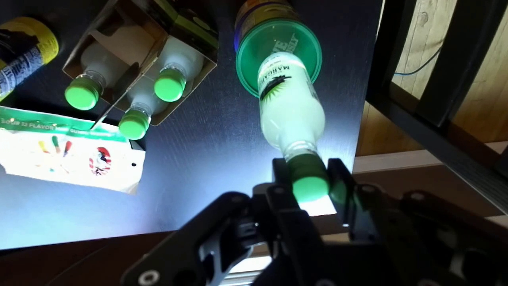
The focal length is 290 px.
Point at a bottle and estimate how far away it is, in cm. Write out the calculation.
Position in the image: (291, 107)
Edge pixels: (261, 129), (324, 124)
Size in the image = sqrt((324 - 261)^2 + (129 - 124)^2) = 63 px
True size ≈ 4.5 cm
Distance from the camera = focal length * true size / size in the image = 290 * 4.5 / 63 = 20.7 cm
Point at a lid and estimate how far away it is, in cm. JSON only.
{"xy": [249, 59], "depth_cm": 29.2}
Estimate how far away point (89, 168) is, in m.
0.501
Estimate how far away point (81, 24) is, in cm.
37.6
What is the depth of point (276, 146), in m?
0.207
